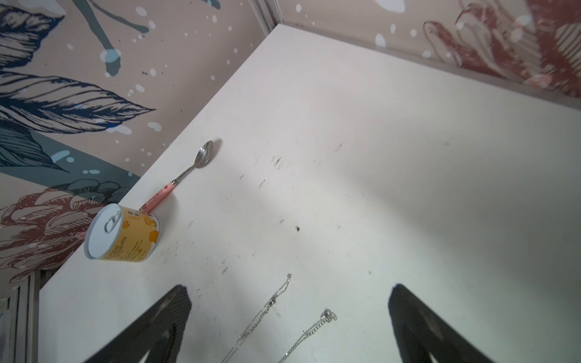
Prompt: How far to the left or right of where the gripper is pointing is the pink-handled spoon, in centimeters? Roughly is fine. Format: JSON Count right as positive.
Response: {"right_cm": -15}

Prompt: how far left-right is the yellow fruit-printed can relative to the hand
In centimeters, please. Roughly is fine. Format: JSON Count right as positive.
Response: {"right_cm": -23}

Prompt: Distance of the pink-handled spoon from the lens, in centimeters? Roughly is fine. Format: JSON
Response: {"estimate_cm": 36}

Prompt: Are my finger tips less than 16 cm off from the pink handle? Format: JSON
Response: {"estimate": false}

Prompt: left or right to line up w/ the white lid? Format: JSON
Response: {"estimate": "left"}

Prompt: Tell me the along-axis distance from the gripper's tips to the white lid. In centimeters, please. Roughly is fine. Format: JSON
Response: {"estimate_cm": 16}

